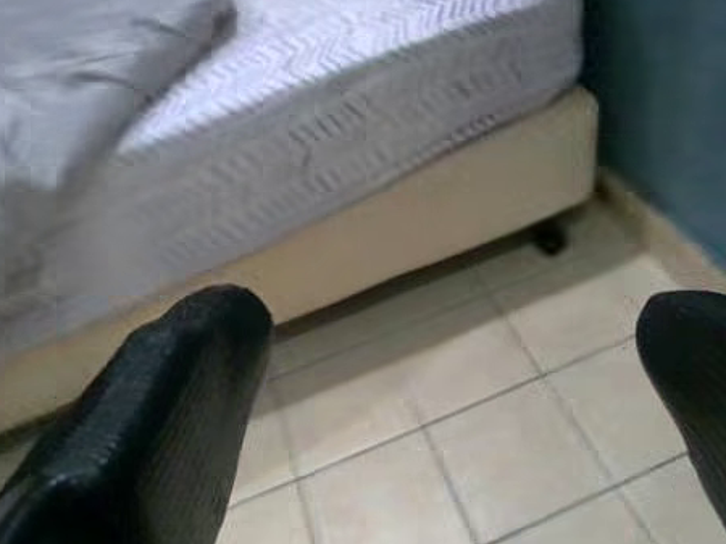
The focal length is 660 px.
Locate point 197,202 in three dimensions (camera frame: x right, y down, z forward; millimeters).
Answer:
(-193, -82, 791)

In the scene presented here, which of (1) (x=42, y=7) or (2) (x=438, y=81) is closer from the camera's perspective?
(2) (x=438, y=81)

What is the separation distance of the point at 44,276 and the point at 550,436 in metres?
0.640

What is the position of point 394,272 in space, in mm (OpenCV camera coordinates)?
(47, 0, 961)

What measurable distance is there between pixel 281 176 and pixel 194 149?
106mm

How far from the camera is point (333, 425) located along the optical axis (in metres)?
0.932

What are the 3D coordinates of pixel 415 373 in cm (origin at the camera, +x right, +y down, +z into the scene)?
(7.7, 14.7, 95.2)

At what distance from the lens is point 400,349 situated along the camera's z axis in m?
0.989

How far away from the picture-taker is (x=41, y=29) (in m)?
0.954

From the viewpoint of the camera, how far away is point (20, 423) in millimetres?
921

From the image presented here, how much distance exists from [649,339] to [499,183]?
2.743ft

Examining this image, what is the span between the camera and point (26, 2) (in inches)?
42.01

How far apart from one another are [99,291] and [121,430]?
2.646ft

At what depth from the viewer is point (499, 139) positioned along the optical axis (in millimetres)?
866

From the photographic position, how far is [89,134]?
72.1cm

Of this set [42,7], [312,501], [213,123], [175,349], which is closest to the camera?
[175,349]

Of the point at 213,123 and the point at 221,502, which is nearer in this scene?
the point at 221,502

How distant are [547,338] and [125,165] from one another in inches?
23.52

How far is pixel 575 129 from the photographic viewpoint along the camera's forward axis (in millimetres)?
896

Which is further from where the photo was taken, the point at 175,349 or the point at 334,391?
the point at 334,391

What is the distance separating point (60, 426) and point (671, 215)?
3.179ft

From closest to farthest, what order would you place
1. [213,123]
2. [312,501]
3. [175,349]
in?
[175,349] → [213,123] → [312,501]

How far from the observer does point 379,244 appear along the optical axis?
917 mm
